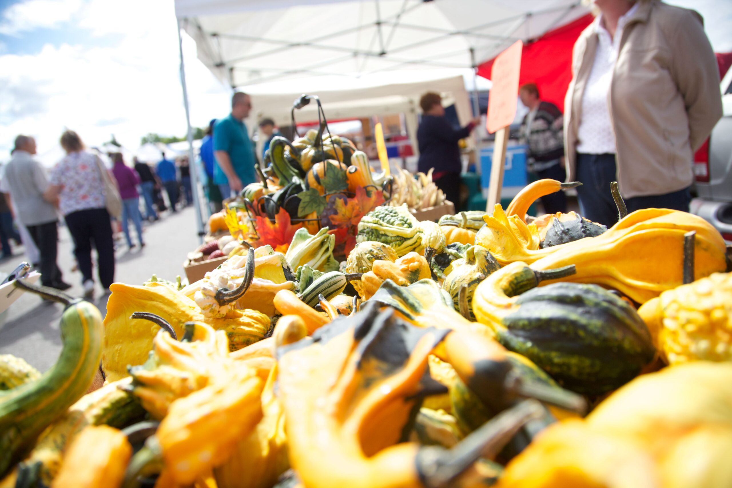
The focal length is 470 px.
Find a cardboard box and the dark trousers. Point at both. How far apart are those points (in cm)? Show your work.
Cardboard box: pixel (435, 211), depth ≈ 157.6 cm
Dark trousers: pixel (603, 198), depth ≈ 167.0 cm
Offset across the image ≈ 61.5 cm
Depth offset = 167.0 - 157.6 = 9.4 cm
Straight-line distance = sqrt(offset across the image^2 + depth offset^2) = sqrt(61.5^2 + 9.4^2) = 62.2 cm
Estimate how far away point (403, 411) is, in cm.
59.2
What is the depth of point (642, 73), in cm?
144.8
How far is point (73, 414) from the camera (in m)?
0.625
